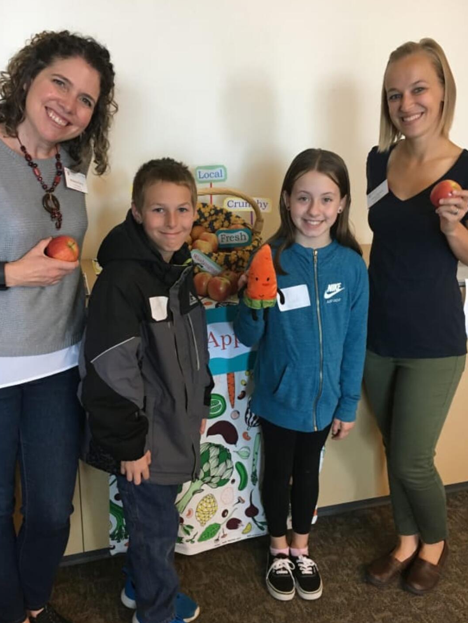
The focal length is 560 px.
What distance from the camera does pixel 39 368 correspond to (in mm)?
1195

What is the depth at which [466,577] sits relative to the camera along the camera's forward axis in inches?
70.1

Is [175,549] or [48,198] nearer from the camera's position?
[48,198]

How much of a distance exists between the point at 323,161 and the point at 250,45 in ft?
2.75

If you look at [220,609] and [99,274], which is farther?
[220,609]

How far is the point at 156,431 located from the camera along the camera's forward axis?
1.29 m

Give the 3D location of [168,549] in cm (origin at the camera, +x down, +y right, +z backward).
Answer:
(60, -17, -140)

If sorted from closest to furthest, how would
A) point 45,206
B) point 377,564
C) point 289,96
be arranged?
1. point 45,206
2. point 377,564
3. point 289,96

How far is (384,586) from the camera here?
1731 millimetres

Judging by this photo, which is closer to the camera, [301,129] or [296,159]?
[296,159]

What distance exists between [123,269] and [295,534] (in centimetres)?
103

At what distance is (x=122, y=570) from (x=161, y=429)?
2.18 feet

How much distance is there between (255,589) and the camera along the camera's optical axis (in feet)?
5.57

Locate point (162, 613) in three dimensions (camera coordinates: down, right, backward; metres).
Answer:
(0.77, -0.18, -1.42)

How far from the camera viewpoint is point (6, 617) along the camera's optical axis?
132 cm

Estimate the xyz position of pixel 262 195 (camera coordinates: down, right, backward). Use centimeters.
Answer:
(-45, 11, -220)

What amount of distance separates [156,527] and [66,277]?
64cm

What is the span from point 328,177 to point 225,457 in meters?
0.87

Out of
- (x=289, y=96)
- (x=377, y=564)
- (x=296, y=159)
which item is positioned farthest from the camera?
(x=289, y=96)

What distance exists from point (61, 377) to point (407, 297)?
0.90 m

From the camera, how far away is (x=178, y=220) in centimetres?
124

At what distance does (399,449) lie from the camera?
5.32 feet

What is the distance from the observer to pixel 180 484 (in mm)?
1412
